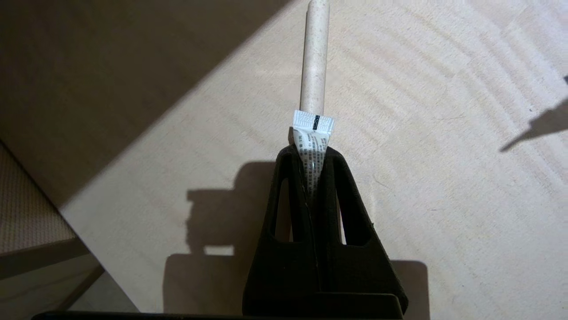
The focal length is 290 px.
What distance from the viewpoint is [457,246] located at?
122mm

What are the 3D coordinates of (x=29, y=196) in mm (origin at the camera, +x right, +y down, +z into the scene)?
(-115, 13, 130)

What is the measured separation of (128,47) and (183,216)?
0.08 meters

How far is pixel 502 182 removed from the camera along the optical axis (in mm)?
124

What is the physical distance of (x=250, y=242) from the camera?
12.6cm

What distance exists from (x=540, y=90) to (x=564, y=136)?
2.3cm

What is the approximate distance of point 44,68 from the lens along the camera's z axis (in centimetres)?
13.1

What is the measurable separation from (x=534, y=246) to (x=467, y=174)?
41mm

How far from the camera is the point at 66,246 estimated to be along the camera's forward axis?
0.424ft

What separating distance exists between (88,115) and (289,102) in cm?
9.1

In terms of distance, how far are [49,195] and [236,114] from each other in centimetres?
9.1

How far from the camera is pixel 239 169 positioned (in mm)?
126

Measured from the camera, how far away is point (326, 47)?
128 millimetres

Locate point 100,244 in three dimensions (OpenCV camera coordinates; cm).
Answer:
(-8.0, 3.4, 12.6)

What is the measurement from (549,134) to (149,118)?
0.580 feet

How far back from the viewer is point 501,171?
124mm

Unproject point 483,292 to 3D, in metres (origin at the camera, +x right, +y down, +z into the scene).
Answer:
(0.085, 0.053, 0.121)

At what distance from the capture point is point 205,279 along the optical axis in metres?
0.12
